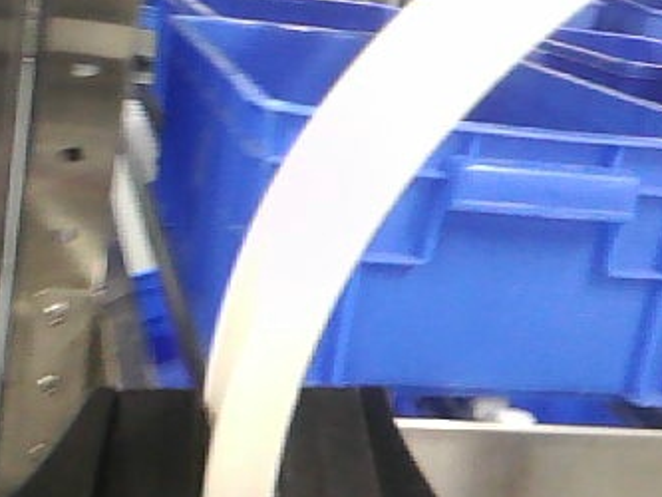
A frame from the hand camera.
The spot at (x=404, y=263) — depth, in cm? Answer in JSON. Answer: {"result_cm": 52.2}
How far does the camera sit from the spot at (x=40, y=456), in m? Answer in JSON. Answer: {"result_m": 0.561}
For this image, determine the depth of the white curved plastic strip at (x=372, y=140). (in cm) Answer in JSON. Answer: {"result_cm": 9.5}
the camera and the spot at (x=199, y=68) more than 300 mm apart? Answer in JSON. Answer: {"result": true}
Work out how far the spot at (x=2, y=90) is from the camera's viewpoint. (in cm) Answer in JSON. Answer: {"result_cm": 46.7}
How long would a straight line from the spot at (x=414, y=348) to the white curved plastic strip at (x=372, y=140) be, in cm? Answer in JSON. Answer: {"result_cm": 46.3}
